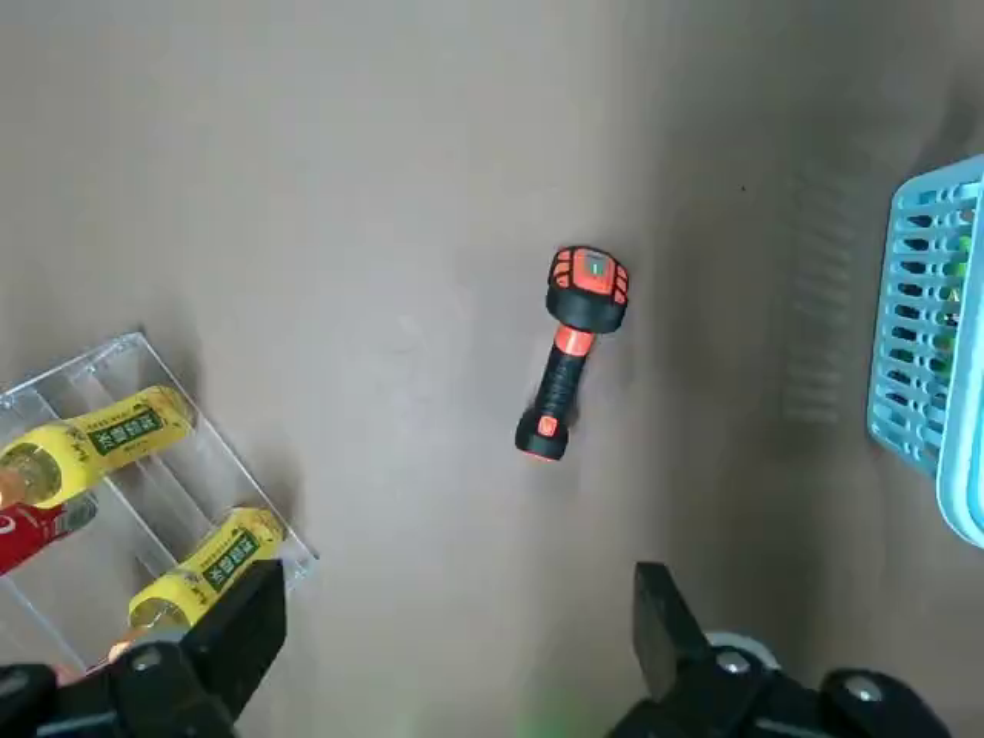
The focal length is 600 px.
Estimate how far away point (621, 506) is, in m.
0.63
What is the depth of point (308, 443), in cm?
63.1
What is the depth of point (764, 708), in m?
0.12
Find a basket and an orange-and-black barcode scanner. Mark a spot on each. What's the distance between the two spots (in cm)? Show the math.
Basket: pixel (927, 365), depth ≈ 49.0 cm
Orange-and-black barcode scanner: pixel (589, 283), depth ≈ 51.2 cm
Offset in the image plane ≈ 28.7 cm
Depth offset = 51.2 - 49.0 = 2.2 cm
Straight-line distance = √(offset in the image plane² + depth offset²) = √(28.7² + 2.2²) = 28.8 cm
